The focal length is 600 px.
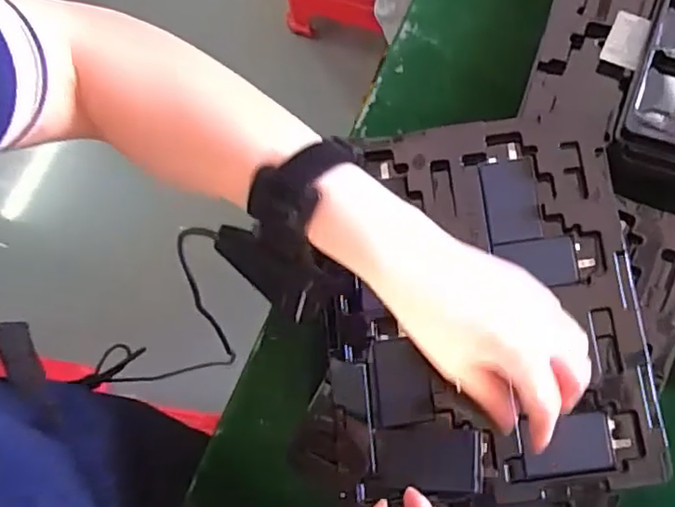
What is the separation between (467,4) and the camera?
0.554 meters

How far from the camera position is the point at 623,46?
1.560 ft

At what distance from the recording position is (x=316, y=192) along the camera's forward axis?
31.1 centimetres

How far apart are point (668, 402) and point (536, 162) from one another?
210mm

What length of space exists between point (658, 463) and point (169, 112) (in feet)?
1.174

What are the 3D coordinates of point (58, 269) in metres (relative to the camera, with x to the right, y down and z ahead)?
(-0.360, 0.024, 0.890)

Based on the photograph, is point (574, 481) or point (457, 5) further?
point (457, 5)

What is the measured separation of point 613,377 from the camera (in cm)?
37.7

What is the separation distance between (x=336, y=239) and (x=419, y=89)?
26.8 cm

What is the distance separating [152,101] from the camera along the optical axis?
33.6 cm

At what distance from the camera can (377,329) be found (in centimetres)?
42.6

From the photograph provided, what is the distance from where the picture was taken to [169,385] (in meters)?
0.868

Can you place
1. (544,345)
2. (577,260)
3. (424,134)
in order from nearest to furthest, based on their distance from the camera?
(544,345) < (577,260) < (424,134)

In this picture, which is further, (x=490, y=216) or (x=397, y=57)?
(x=397, y=57)

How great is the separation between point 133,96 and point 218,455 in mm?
281

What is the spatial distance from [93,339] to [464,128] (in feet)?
2.077

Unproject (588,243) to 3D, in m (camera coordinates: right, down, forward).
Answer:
(0.183, -0.008, 0.408)

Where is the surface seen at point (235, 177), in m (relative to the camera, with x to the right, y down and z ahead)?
(-0.051, -0.041, 0.345)

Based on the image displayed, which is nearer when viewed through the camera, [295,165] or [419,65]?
[295,165]

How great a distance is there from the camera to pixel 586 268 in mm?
406

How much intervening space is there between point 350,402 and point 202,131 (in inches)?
9.48

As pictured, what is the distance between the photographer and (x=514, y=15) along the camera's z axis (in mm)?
529

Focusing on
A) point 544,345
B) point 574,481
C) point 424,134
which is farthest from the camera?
point 424,134
